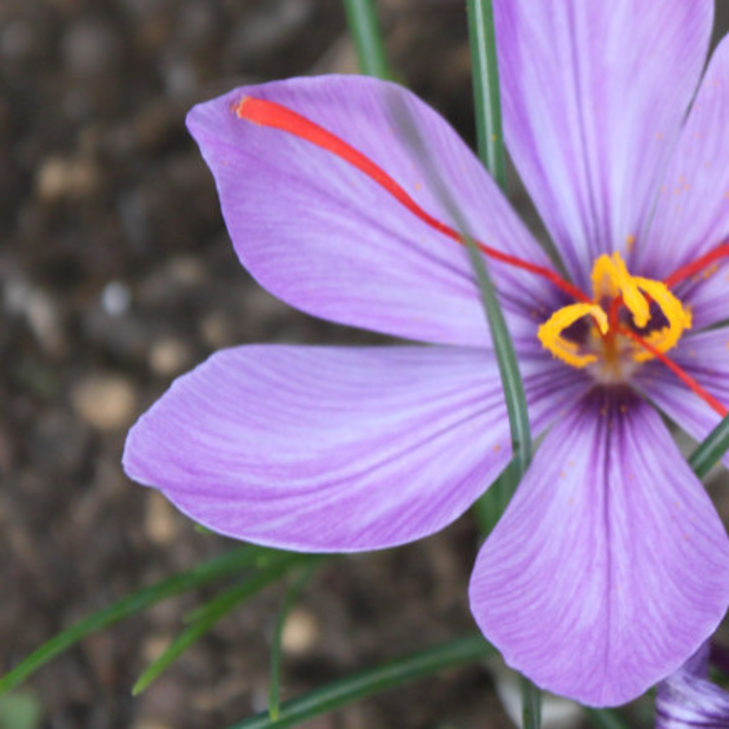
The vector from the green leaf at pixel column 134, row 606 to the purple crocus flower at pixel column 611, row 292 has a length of 5 cm.
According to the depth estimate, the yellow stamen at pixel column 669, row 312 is 15 cm from the camera.
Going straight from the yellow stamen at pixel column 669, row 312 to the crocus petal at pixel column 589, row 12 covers 3 cm.
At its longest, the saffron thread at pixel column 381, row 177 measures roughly 3 cm.
